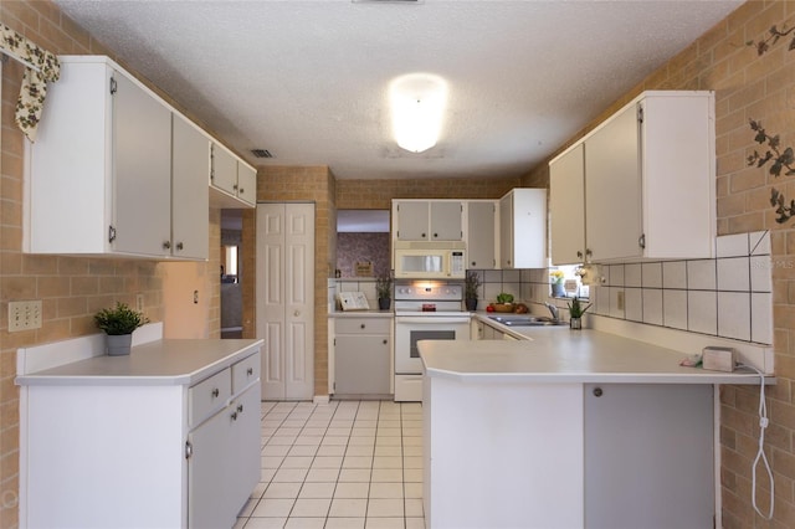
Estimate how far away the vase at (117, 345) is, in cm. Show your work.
Opposite edges: (105, 344), (132, 344)
True size: about 12.5 cm
Size in pixels = 132 - 105 = 27 px
Focal length: about 440 px
Distance = focal length * true size / size in pixels = 440 * 12.5 / 27 = 203.7 cm
